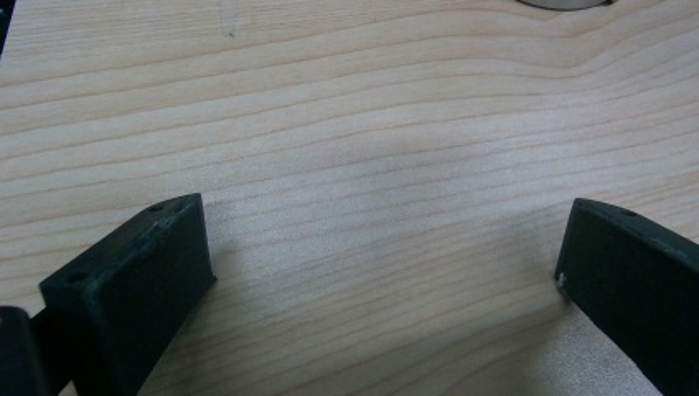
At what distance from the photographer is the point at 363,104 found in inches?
4.81

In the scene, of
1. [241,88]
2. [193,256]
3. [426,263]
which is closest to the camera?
[193,256]

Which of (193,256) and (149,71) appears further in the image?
(149,71)

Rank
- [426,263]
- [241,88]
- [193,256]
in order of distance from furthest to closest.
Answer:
1. [241,88]
2. [426,263]
3. [193,256]

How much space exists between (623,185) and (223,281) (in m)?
0.123

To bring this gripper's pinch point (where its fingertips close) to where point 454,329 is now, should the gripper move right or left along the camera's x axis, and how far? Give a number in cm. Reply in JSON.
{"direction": "right", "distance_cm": 1.7}

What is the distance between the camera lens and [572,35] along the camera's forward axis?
0.447 feet

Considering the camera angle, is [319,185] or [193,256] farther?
[319,185]

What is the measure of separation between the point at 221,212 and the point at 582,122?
0.121m

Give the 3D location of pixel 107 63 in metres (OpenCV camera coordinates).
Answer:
(-0.088, -0.049, 0.129)

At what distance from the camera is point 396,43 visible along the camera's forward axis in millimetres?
134

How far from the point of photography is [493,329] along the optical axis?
92 mm

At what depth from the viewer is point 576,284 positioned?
0.267ft

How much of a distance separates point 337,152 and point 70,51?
108mm

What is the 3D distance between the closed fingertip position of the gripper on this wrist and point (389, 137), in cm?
2.8

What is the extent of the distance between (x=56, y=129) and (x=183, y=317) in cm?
8.9

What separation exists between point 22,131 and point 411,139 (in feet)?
0.418

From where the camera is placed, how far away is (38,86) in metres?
0.124

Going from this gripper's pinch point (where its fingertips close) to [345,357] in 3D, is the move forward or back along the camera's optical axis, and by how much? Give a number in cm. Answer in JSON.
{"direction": "back", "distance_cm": 2.4}

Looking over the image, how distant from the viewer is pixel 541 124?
0.119m

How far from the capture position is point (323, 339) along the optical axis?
91mm

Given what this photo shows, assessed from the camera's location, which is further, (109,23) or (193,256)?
(109,23)

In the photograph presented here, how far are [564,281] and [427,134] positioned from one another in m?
0.058

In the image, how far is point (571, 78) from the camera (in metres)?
0.127

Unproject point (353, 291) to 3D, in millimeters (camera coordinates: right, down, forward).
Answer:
(1, 25, 96)

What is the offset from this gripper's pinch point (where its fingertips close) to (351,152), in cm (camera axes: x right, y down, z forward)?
(-0.9, -2.2, 0.1)

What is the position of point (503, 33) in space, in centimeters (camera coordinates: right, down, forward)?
(5.9, -6.3, 13.6)
